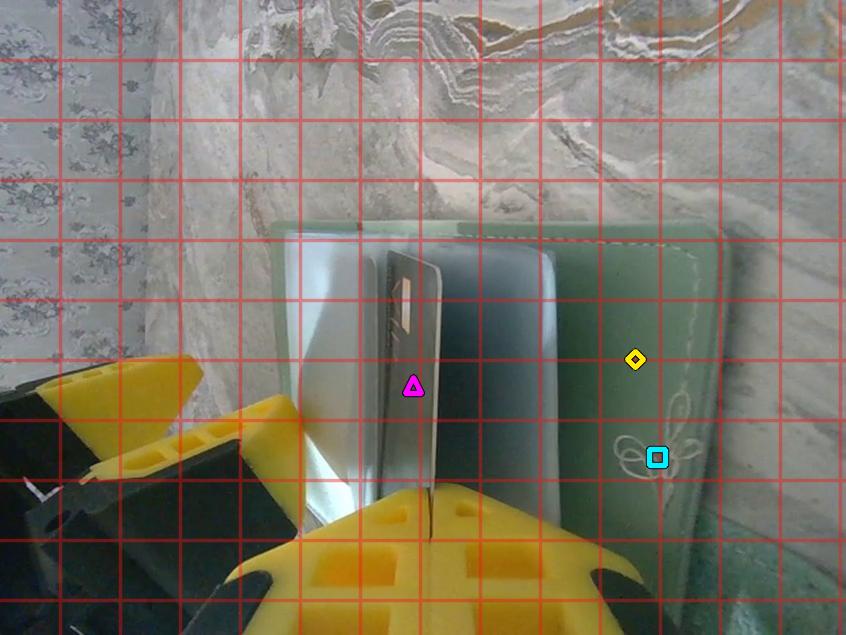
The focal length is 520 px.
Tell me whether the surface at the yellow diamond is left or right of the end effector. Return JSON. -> {"result": "right"}
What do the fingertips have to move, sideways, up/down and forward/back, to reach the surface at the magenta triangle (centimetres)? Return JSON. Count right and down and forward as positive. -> {"right_cm": -0.3, "down_cm": -1.5, "forward_cm": 1.9}
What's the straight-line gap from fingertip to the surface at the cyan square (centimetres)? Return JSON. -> {"result_cm": 4.0}
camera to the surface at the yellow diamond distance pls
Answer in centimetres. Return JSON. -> {"result_cm": 8.2}
